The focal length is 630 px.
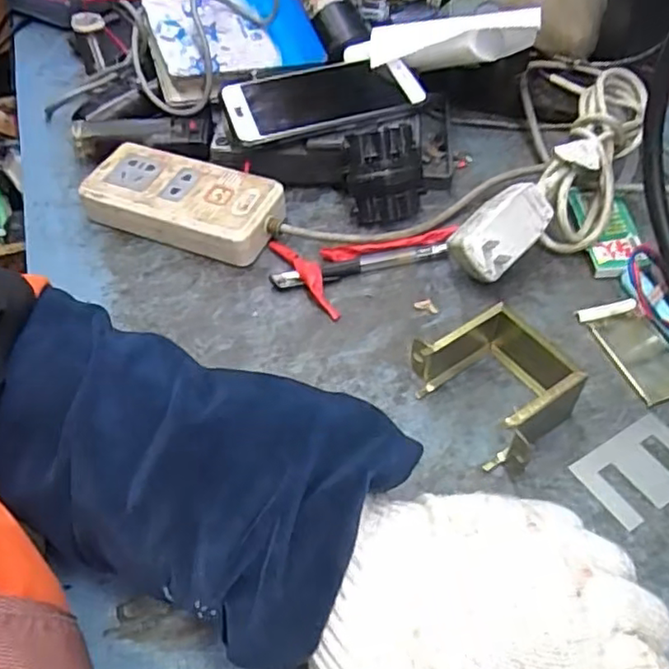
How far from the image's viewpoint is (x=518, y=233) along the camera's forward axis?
418mm

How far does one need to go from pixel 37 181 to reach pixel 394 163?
31.1cm

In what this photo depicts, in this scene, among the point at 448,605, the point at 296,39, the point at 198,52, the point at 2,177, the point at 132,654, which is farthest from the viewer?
the point at 2,177

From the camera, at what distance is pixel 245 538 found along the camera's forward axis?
0.233 m

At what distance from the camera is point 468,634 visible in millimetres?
212

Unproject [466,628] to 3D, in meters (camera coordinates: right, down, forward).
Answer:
(0.045, 0.099, 0.213)

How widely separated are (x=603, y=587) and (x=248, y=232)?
31.3 centimetres

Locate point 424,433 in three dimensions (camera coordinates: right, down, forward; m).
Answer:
(0.053, 0.058, 0.371)

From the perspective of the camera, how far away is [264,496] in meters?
0.237

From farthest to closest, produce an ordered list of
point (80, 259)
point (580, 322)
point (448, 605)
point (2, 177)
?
point (2, 177)
point (80, 259)
point (580, 322)
point (448, 605)

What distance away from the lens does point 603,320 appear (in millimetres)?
415

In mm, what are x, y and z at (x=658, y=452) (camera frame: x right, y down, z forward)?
(183, 67, 356)

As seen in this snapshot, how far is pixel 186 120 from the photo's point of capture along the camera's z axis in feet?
1.793

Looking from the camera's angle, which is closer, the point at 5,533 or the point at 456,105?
the point at 5,533

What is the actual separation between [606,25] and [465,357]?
0.373 metres

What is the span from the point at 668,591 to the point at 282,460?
21.0cm

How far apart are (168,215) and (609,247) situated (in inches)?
12.47

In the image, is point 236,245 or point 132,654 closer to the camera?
point 132,654

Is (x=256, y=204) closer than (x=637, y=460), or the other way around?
(x=637, y=460)

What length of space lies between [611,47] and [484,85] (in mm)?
132

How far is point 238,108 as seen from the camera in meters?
0.490

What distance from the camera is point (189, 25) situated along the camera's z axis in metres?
0.545

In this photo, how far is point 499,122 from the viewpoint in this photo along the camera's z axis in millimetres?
563
